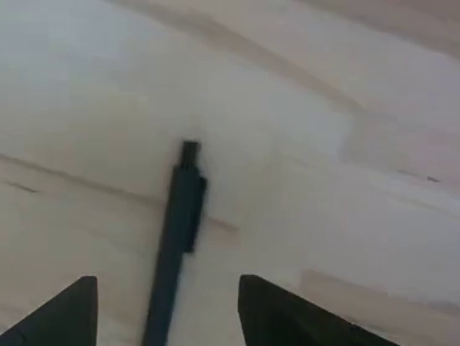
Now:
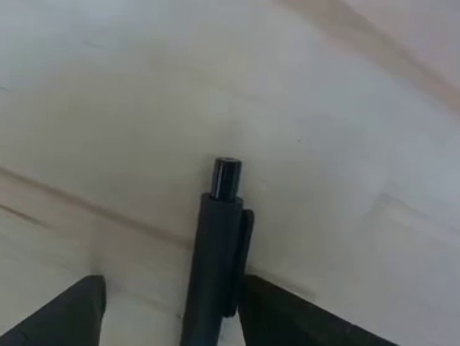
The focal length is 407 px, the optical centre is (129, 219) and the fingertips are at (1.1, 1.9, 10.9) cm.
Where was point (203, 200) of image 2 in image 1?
[174, 169]
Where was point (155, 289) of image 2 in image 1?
[128, 236]
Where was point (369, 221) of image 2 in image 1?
[273, 172]
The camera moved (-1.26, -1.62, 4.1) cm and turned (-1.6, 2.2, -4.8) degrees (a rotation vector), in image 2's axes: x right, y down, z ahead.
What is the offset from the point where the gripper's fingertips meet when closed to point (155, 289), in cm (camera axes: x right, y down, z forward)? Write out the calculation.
Same point in image 1: (128, 236)
Lens distortion: small
Corrected for the turn = (128, 236) rotated by (1.6, -2.2, 4.8) degrees = (111, 224)
Shift in y = 224 - 289 = -65 px
Pixels from centre = 224 - 219 = 5 px
Depth = (focal length * move down - pixels from centre * move ahead) / shift = (407 * (-1.62) - 5 * 4.1) / (-65) = (-659.34 - 20.5) / (-65) = -679.84 / (-65) = 10.5 cm
Right of the camera = (x - centre x) * depth / focal length = (155 - 129) * 10.5 / 407 = 0.7 cm
Down from the camera = (y - centre y) * depth / focal length = (289 - 219) * 10.5 / 407 = 1.8 cm
From the fingertips = (right, down, depth) - fingertips = (0.7, 1.8, 10.5) - (1.1, 1.9, 10.9) = (-0.4, -0.1, -0.4) cm
Between the fingers? yes
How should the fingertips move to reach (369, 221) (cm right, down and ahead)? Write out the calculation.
Same point in image 1: (273, 172)
Lens distortion: small
Corrected for the turn = (273, 172) rotated by (1.6, -2.2, 4.8) degrees = (260, 173)
Shift in x = 260 - 369 = -109 px
Pixels from centre = 260 - 129 = 131 px
Depth = (focal length * move right - pixels from centre * move ahead) / shift = (407 * (-1.26) - 131 * 4.1) / (-109) = (-512.82 - 537.1) / (-109) = -1049.92 / (-109) = 9.6 cm
Right of the camera = (x - centre x) * depth / focal length = (369 - 129) * 9.6 / 407 = 5.7 cm
Down from the camera = (y - centre y) * depth / focal length = (221 - 219) * 9.6 / 407 = 0.0 cm
From the fingertips = (right, down, depth) - fingertips = (5.7, 0.0, 9.6) - (1.1, 1.9, 10.9) = (4.6, -1.9, -1.3) cm
Between the fingers? no
